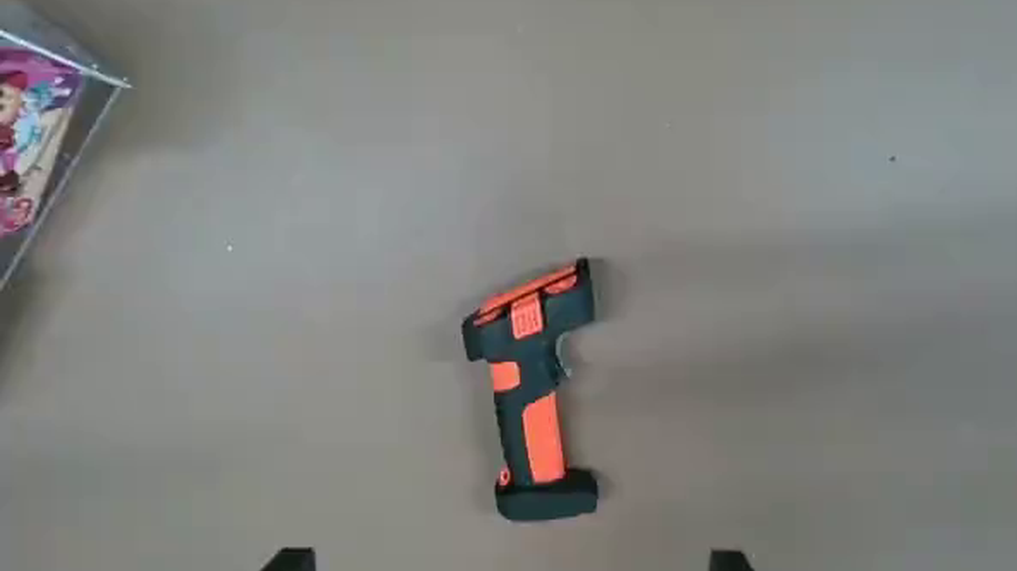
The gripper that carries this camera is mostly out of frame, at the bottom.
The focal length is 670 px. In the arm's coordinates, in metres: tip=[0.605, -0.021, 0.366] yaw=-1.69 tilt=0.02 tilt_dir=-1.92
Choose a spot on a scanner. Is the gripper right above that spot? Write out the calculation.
Scanner: at (530, 390)
Where the gripper would land: (539, 353)
Error right in the picture ≈ -0.007 m
Error up in the picture ≈ -0.028 m
Picture right, in the arm's axes = (cos(yaw), sin(yaw)) = (cos(-1.69), sin(-1.69)) = (-0.119, -0.993)
Picture up, in the arm's axes = (-sin(yaw), cos(yaw)) = (0.993, -0.119)
Move = error right × picture right + error up × picture up = -0.007 × (-0.119, -0.993) + (-0.028) × (0.993, -0.119) = (-0.027, 0.010) m
Goal = tip + move = (0.605, -0.021) + (-0.027, 0.010) = (0.578, -0.011) m
Length of the move = √((-0.027)² + 0.010²) = 0.029 m
Lined up (within 0.02 m)? 0.029 ≥ 0.02, so no
